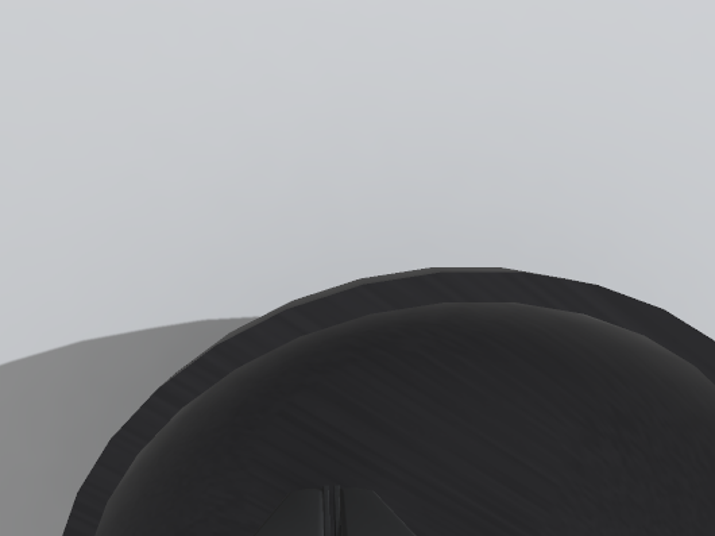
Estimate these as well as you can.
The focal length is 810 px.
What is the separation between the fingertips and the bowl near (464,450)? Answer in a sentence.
The bowl near (464,450) sits 1.8 centimeters from the gripper's fingertips.
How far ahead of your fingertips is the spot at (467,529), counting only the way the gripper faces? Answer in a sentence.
Counting only the direction the gripper points, the spot at (467,529) is ahead of the jaw tips by 0.6 centimeters.
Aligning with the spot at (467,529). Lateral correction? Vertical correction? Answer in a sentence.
Centering the claw on the spot at (467,529) means moving it 1.9 centimeters to the right and 0.8 centimeters down.
